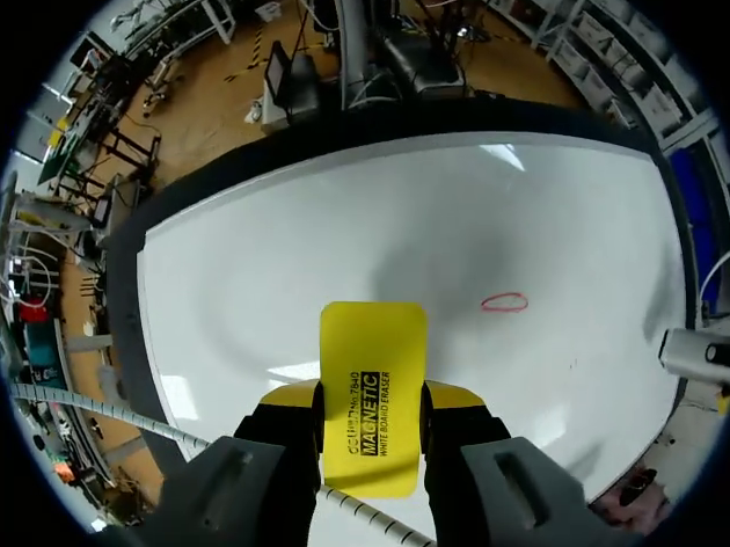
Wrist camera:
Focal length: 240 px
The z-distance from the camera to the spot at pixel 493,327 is 7 inches.
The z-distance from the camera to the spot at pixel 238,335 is 7 inches.
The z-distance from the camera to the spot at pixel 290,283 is 7 inches.
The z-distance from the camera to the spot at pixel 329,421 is 4 inches.
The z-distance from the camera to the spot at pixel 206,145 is 43 inches.
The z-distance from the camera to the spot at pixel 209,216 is 8 inches.
